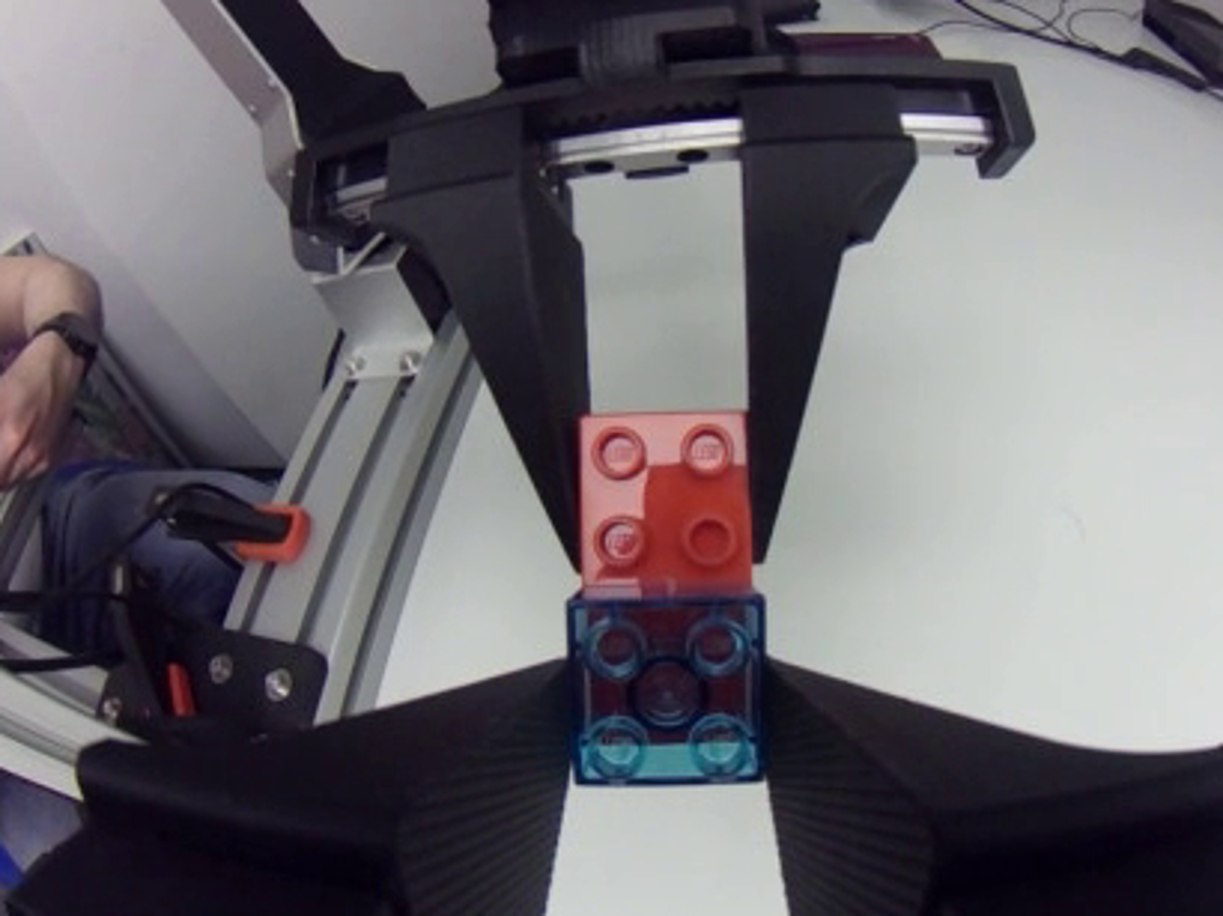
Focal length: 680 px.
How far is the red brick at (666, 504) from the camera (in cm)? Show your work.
Physical span: about 3.2 cm
Edge pixels: (580, 504), (750, 504)
Span in pixels = 750 - 580 = 170 px
Depth = focal length * physical span / span in pixels = 680 * 3.2 / 170 = 12.8 cm
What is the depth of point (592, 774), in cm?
10.6
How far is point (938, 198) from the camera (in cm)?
42.2
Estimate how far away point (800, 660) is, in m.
0.265
